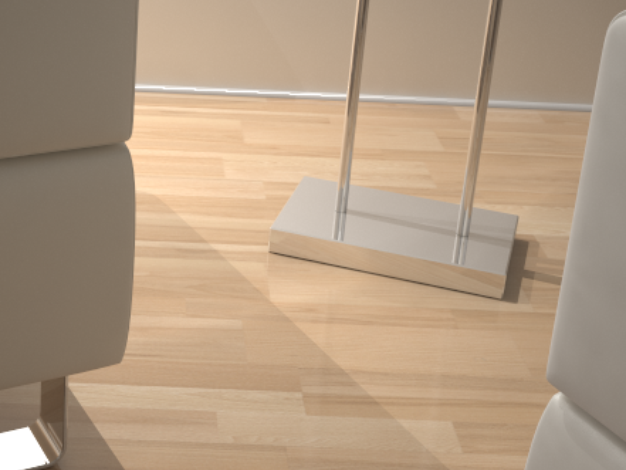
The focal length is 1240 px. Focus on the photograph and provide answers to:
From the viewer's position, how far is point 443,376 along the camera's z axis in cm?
137

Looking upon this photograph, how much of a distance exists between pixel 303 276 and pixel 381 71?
0.67 m

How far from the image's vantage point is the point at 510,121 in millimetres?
2106

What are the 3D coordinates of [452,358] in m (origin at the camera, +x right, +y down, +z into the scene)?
(0.15, 0.13, 1.41)

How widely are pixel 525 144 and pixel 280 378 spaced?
83 cm

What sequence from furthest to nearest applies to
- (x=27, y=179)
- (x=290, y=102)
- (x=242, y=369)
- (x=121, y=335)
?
1. (x=290, y=102)
2. (x=242, y=369)
3. (x=121, y=335)
4. (x=27, y=179)

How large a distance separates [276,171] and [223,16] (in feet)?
1.17

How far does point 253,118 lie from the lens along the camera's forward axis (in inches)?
79.1

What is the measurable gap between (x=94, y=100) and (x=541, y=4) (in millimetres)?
1383

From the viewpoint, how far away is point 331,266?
1572 millimetres

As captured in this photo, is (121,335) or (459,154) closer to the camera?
(121,335)

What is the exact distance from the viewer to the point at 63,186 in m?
0.87

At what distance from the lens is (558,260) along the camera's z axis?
1.65 metres

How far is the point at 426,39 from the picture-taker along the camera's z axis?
6.89ft

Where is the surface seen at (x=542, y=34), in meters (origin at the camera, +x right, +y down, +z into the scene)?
(0.38, -0.34, 2.12)

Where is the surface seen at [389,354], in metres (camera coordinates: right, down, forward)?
(0.08, 0.13, 1.40)

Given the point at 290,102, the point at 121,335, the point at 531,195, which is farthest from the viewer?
the point at 290,102

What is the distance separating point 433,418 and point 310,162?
0.65 metres

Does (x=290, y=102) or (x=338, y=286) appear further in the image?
(x=290, y=102)

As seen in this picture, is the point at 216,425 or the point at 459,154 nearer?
the point at 216,425

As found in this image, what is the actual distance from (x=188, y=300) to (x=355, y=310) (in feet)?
0.64

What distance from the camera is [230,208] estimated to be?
1695 mm

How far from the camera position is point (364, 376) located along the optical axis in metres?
1.35
